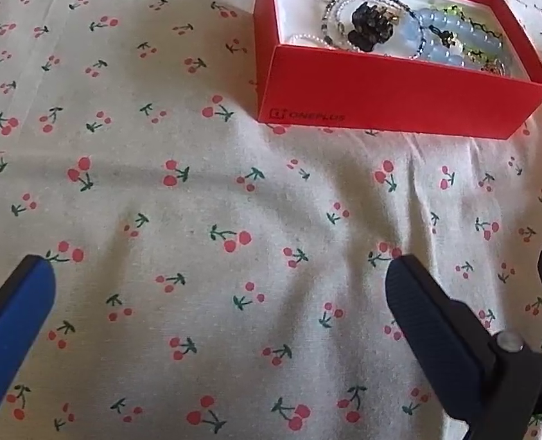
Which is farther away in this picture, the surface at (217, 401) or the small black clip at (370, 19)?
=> The small black clip at (370, 19)
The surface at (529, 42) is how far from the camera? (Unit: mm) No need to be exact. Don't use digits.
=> Two hundred millimetres
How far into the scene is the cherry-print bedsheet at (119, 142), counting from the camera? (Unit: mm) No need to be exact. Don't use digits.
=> One hundred eighty-four millimetres
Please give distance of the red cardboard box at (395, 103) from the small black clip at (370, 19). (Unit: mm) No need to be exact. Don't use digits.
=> Forty-six millimetres
